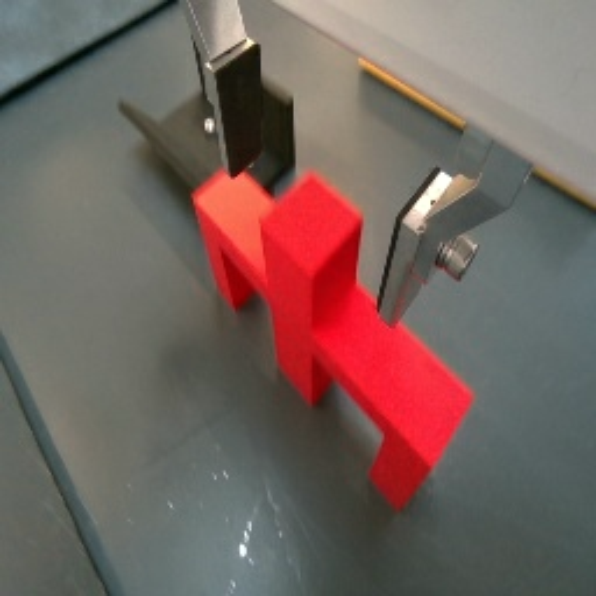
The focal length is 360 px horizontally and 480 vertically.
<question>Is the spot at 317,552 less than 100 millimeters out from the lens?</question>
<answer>No.</answer>
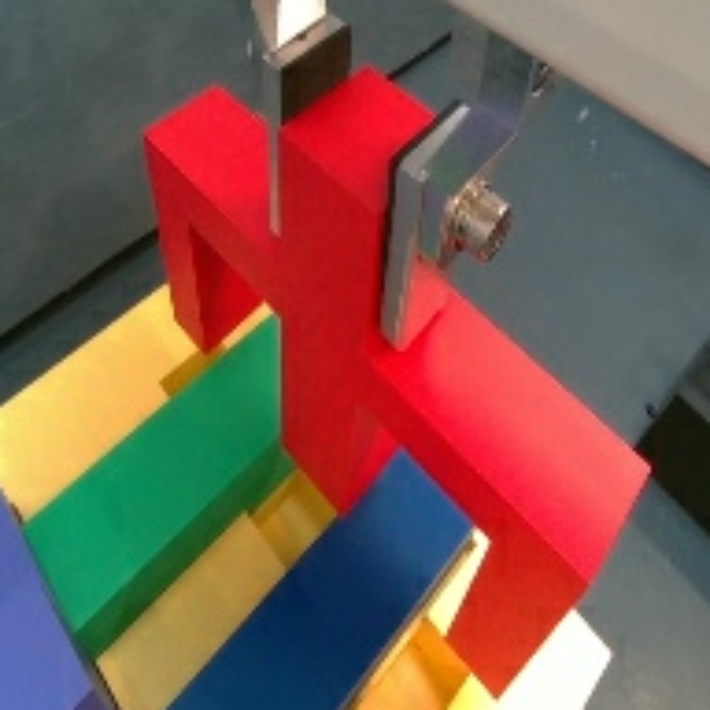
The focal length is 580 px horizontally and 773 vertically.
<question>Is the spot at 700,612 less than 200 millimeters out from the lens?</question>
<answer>No.</answer>
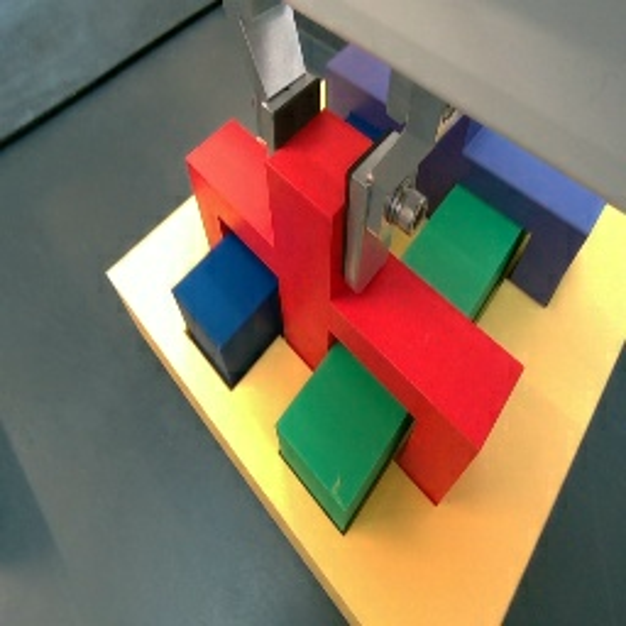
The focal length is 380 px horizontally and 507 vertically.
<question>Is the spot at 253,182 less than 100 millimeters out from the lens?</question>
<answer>No.</answer>
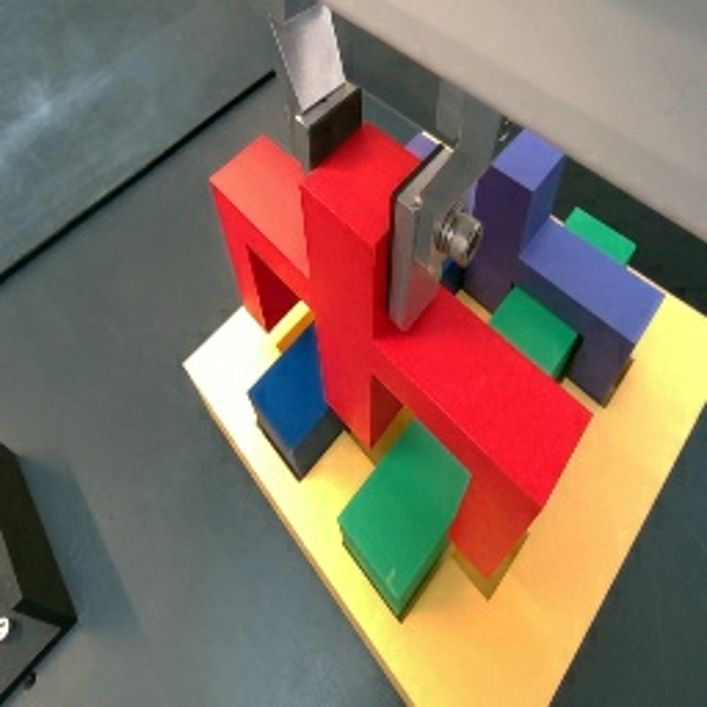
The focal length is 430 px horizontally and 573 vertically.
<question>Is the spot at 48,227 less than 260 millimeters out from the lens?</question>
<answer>No.</answer>
